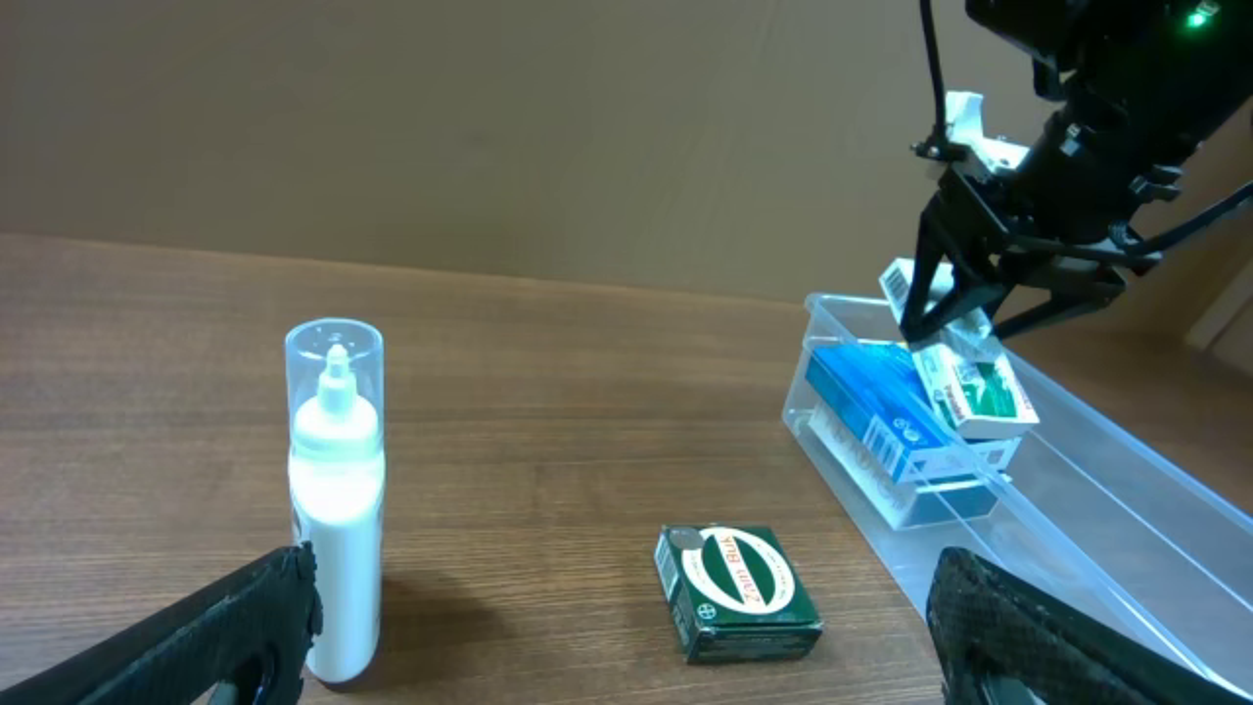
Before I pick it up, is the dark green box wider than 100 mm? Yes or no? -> no
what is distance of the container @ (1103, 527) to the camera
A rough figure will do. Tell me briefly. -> 367 mm.
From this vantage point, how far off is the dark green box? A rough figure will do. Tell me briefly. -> Approximately 286 mm.
